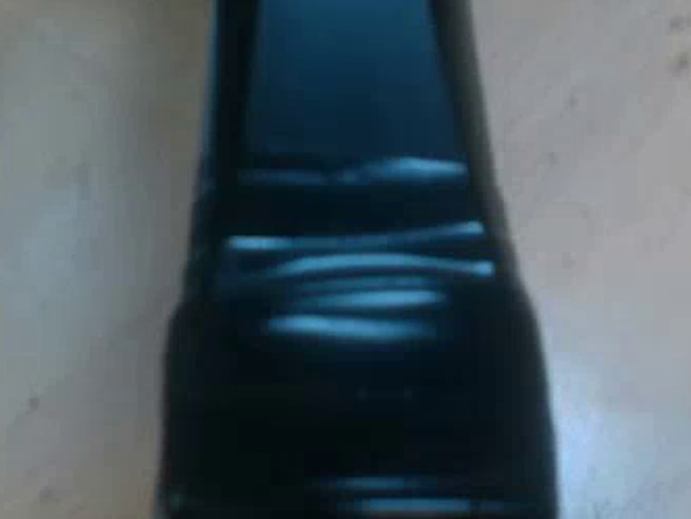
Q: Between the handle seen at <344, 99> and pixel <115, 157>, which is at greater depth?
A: The more distant is pixel <115, 157>.
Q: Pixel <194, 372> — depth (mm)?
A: Roughly 87 mm from the viewpoint.
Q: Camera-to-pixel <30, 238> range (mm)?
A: That's 209 mm.
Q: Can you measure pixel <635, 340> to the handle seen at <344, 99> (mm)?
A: That's roughly 125 mm.
